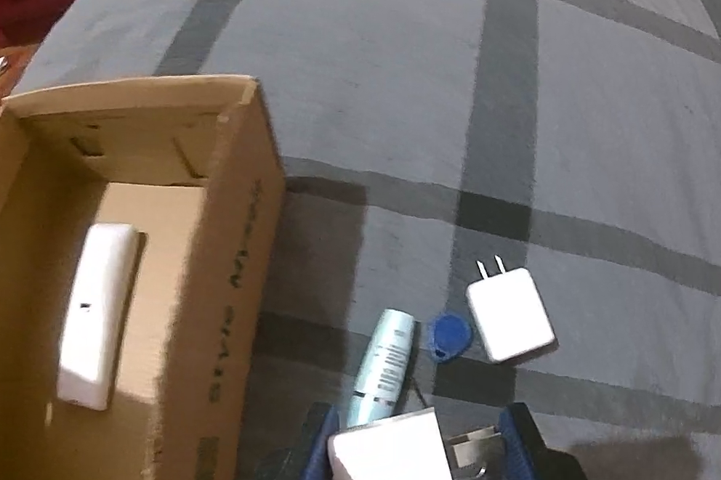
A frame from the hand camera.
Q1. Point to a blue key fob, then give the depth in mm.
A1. 450,336, 285 millimeters

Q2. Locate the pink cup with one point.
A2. I can't answer that: there isn't a pink cup in the photo.

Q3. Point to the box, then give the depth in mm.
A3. 210,318, 197 millimeters

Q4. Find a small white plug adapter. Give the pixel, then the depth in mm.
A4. 393,467, 104 millimeters

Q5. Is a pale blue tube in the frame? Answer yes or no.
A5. yes

